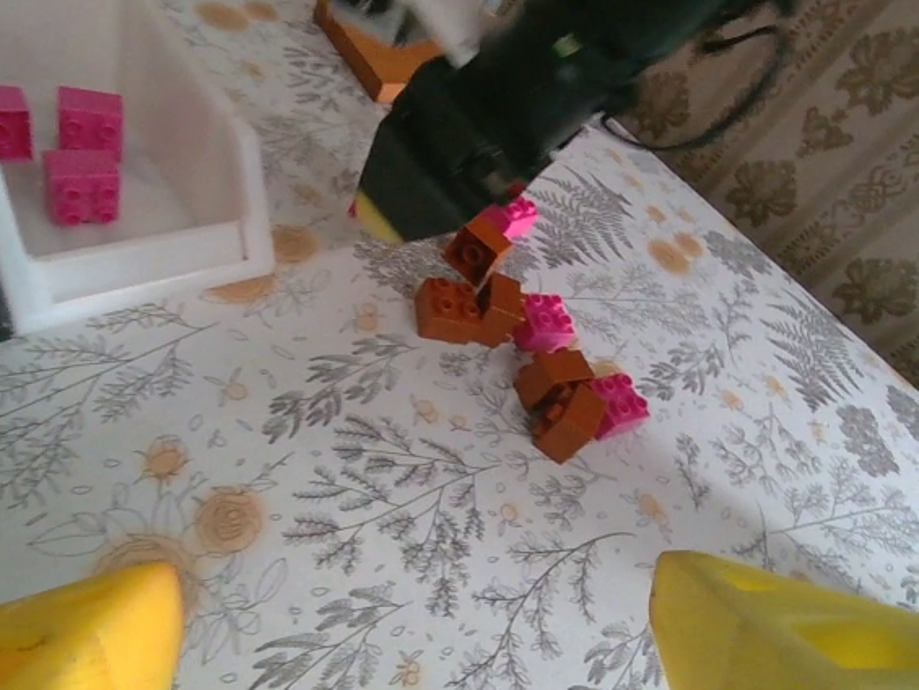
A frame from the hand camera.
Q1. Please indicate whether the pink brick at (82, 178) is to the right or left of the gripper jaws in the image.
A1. left

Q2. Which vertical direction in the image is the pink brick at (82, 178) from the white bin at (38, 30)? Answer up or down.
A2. down

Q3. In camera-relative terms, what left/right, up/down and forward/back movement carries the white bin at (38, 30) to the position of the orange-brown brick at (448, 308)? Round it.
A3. 9 inches right, 6 inches down, 1 inch forward

